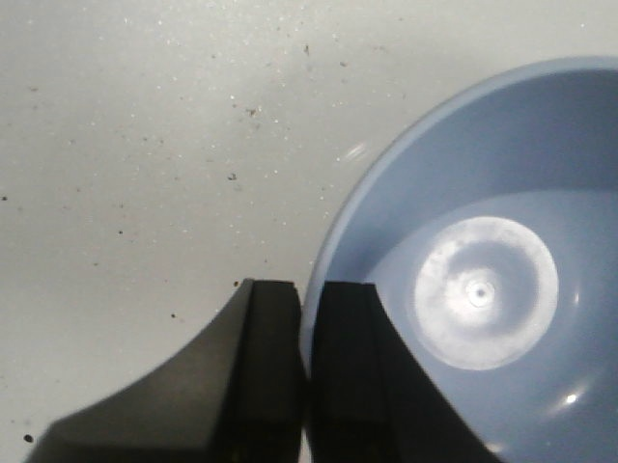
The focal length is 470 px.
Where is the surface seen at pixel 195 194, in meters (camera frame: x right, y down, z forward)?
(-0.039, -0.005, 0.161)

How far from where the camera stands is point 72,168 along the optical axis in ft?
0.521

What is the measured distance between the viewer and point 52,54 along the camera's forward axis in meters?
0.157

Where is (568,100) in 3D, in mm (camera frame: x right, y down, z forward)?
(65, -27, 120)

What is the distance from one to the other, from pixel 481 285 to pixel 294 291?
81 mm

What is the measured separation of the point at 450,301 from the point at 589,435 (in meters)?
0.058

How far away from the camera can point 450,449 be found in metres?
0.065

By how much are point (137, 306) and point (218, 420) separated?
0.358 ft

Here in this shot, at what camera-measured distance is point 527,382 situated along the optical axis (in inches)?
6.33

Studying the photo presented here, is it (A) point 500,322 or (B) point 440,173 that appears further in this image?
(A) point 500,322

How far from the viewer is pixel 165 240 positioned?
6.35 inches

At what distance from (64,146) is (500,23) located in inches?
5.94

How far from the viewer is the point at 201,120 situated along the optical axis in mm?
159

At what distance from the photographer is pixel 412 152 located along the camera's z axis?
126 millimetres

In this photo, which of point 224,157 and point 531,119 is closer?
point 531,119

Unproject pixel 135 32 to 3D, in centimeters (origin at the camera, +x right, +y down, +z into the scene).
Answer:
(-5.7, -5.9, 15.7)

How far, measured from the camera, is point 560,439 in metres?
0.152

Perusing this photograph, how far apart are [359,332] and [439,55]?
10.6cm

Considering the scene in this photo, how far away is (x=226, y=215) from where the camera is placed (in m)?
0.162

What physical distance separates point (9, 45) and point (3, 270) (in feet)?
0.244

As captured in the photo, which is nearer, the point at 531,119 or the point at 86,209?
the point at 531,119
